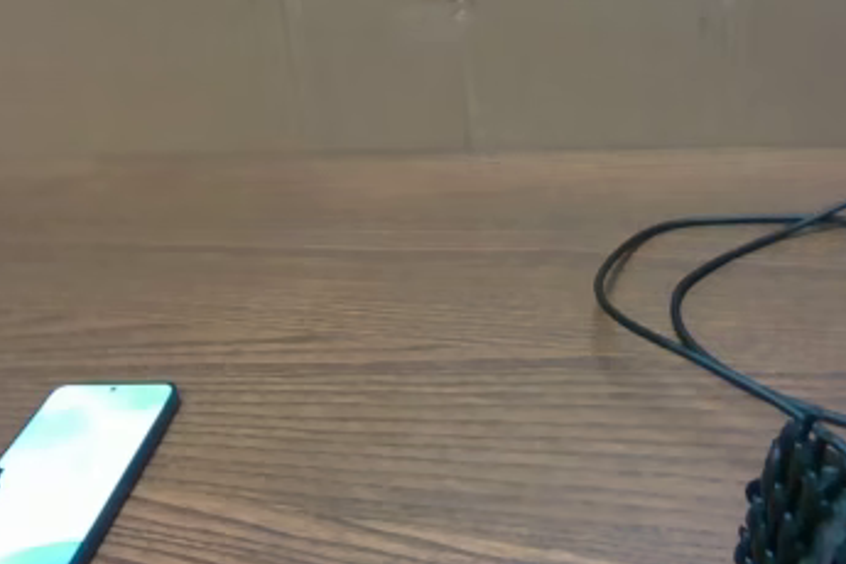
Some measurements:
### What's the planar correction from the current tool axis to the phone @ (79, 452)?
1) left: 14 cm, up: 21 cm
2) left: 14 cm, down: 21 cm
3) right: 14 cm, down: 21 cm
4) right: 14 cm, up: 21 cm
2

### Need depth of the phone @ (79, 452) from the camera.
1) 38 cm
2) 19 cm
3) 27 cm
1

